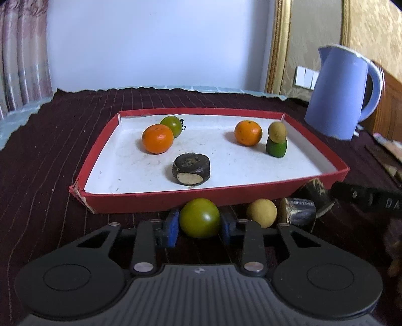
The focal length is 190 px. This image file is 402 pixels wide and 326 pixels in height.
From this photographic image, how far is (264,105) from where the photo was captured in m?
0.498

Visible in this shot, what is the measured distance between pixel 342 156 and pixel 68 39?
126.7 cm

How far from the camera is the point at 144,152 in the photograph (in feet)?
0.823

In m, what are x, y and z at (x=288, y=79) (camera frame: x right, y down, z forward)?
(0.397, -0.389, 0.705)

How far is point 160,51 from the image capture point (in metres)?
0.752

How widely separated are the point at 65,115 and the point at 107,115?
5.19 inches

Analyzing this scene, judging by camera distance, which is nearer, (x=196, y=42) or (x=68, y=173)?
(x=68, y=173)

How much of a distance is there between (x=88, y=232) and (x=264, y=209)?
0.519ft

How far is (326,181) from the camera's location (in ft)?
0.638

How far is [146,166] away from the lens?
227 millimetres

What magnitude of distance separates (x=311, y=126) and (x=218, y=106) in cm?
24.5

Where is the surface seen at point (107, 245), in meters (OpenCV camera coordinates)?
(-0.041, 0.035, 0.071)

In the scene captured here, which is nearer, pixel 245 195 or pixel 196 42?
pixel 245 195

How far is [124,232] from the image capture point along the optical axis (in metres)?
0.091

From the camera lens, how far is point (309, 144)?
28.0cm

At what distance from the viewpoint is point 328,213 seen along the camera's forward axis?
0.590ft

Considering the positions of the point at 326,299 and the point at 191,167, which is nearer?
the point at 326,299
